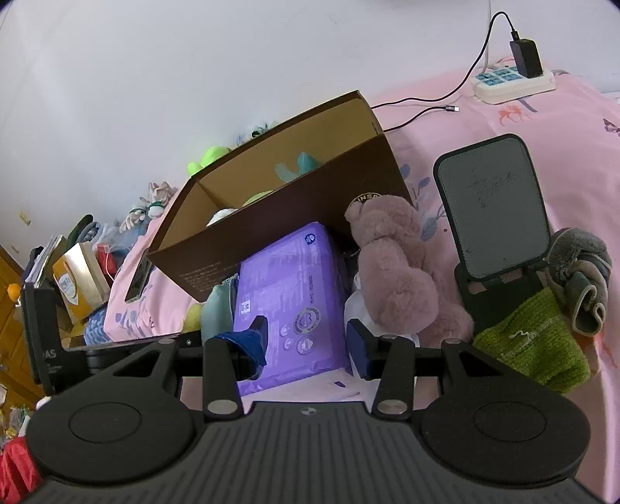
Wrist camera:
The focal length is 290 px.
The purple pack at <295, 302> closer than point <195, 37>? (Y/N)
Y

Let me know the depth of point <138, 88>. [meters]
0.612 m, roughly.

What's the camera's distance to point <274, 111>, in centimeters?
Roughly 66.8 cm.

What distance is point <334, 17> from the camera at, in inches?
The camera is 18.9 in from point <334, 17>.

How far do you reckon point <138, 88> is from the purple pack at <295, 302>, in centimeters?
It's about 79.0 cm.

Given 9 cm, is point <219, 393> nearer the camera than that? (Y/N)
Y

